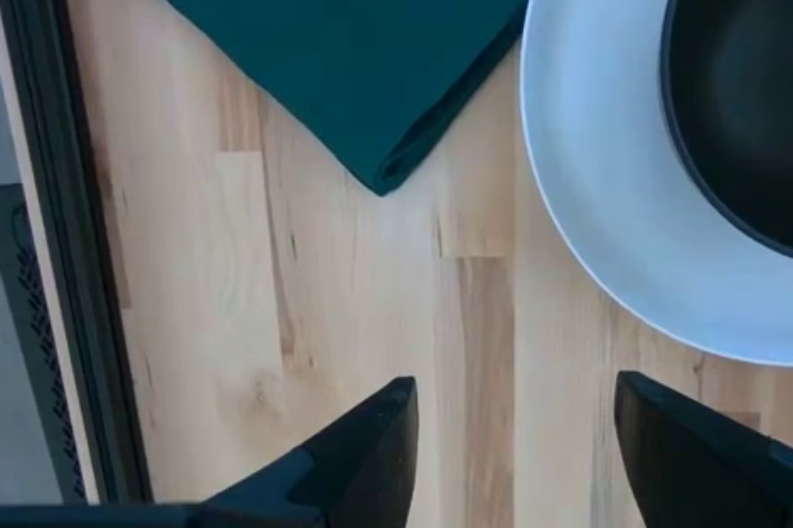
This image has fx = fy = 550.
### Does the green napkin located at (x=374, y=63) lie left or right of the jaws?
Confirmed: left.

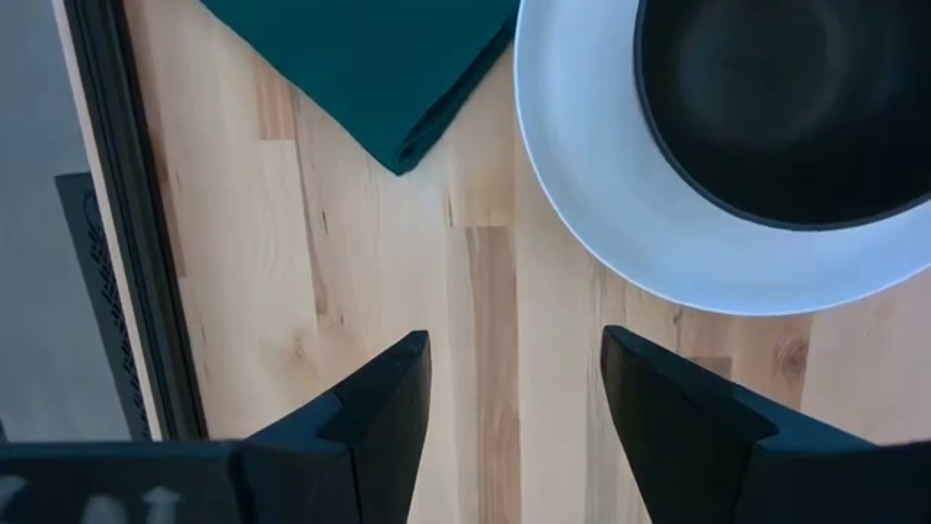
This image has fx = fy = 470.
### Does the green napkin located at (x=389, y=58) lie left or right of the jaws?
Confirmed: left.

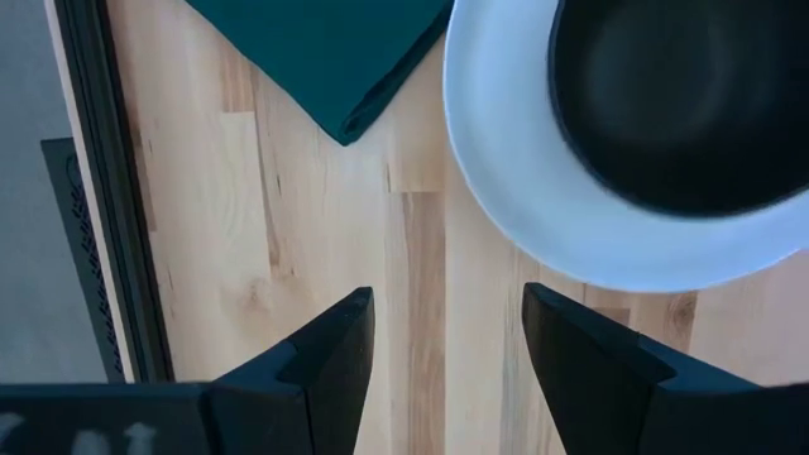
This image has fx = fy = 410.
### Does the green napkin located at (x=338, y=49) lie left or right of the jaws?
Confirmed: left.

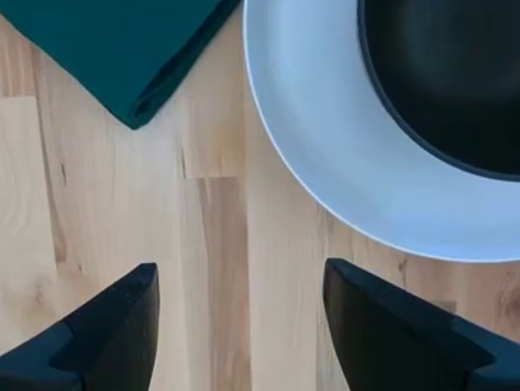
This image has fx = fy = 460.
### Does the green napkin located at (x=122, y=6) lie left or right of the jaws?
Confirmed: left.

